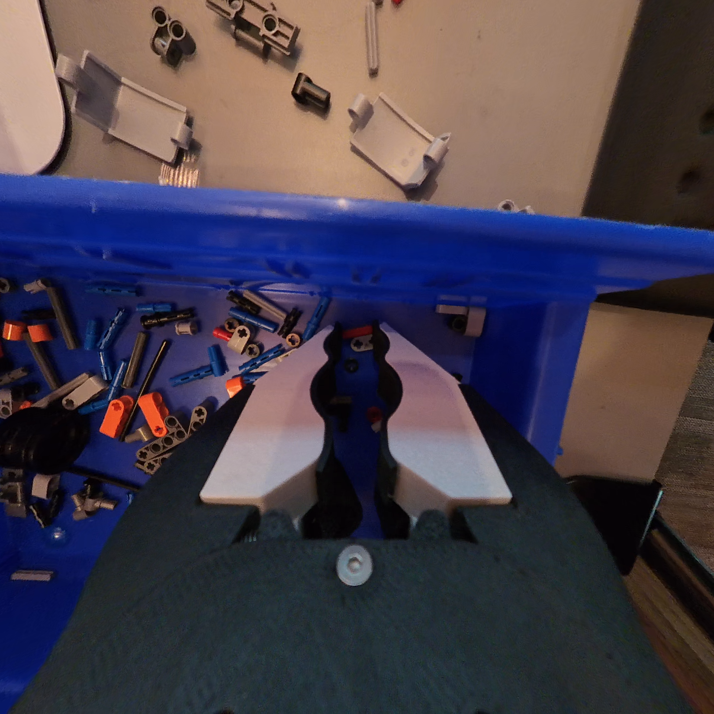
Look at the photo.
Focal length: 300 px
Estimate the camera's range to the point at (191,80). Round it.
5in

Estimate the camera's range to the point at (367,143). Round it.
5in

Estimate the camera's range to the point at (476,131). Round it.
5in

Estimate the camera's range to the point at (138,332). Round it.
6in

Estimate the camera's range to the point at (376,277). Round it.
4in

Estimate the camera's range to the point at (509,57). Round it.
5in

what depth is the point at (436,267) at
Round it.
3in

